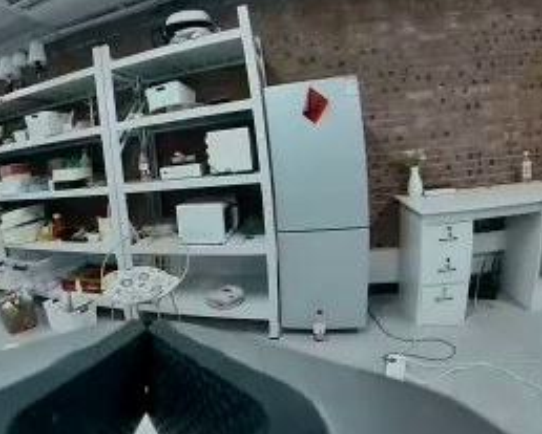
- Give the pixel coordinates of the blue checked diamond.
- I don't see any blue checked diamond in this image.
